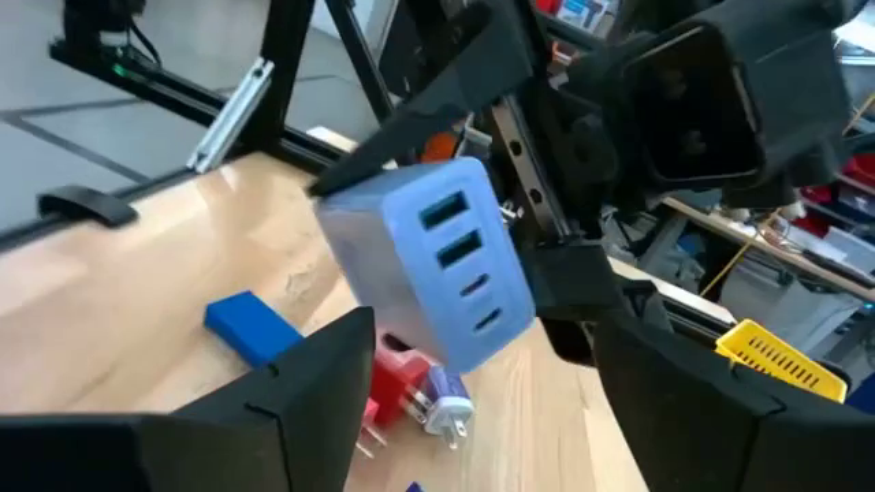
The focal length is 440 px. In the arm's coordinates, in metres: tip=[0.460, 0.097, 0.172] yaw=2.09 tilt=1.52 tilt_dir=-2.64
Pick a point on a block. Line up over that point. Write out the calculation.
Block: at (431, 267)
Spot straight below the gripper: (482, 323)
Error right in the image ≈ -0.019 m
Error up in the image ≈ -0.007 m, after correcting for the viewing angle (in raw pixels, the point is above the landing spot)
Image right, in the arm's axes = (cos(yaw), sin(yaw)) = (cos(2.09), sin(2.09)) = (-0.496, 0.868)
Image up, in the arm's axes = (-sin(yaw), cos(yaw)) = (-0.868, -0.496)
Move = error right × image right + error up × image up = -0.019 × (-0.496, 0.868) + (-0.007) × (-0.868, -0.496) = (0.015, -0.013) m
Goal = tip + move = (0.460, 0.097) + (0.015, -0.013) = (0.475, 0.084) m
Distance to move = √(0.015² + (-0.013)²) = 0.01985 m
Lined up before the move (within 0.02 m)? 0.01985 < 0.02, so yes
